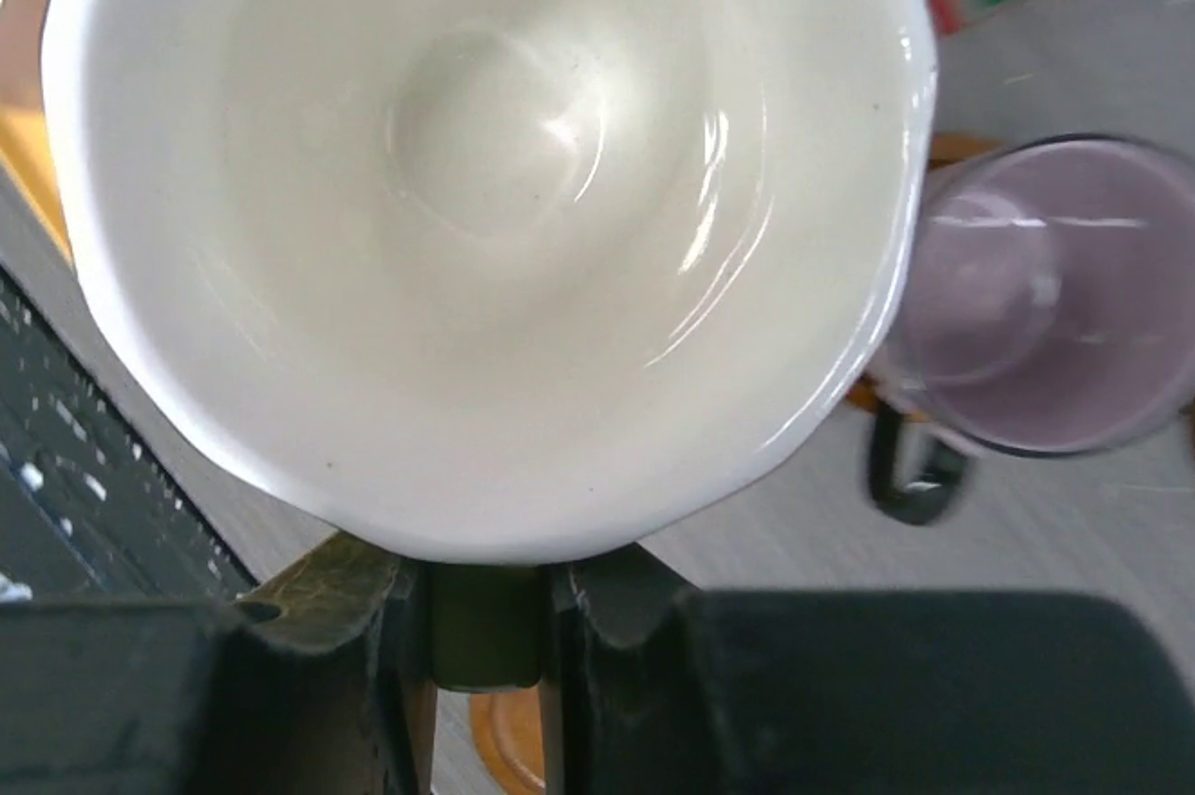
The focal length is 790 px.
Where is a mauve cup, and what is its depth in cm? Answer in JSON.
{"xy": [1080, 279], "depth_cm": 27.3}
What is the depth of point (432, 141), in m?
0.10
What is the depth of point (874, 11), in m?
0.07
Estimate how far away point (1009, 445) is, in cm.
22.0
